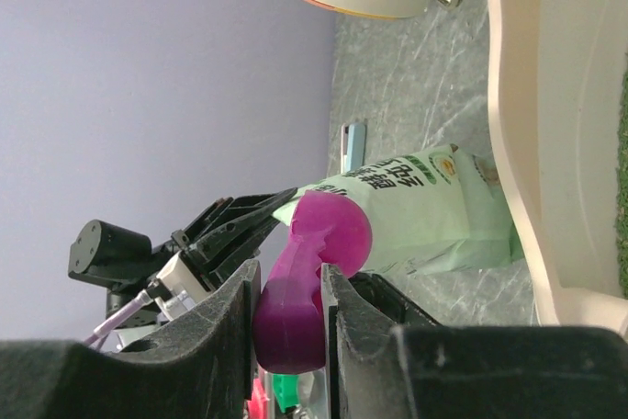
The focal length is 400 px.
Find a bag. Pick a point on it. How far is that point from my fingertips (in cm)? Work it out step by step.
Where the fingertips would meet: at (294, 268), depth ≈ 14.9 cm
Bag: at (428, 195), depth ≈ 33.3 cm
Ahead = object depth - fingertip depth = 33.3 - 14.9 = 18.4 cm
Right of the fingertips ≈ 10.5 cm
Down from the fingertips ≈ -3.8 cm
Distance = √(ahead² + right² + down²) = √(18.4² + 10.5² + (-3.8)²) = 21.5 cm
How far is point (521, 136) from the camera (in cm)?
28.6
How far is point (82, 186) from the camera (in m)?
0.78
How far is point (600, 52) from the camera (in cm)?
32.0
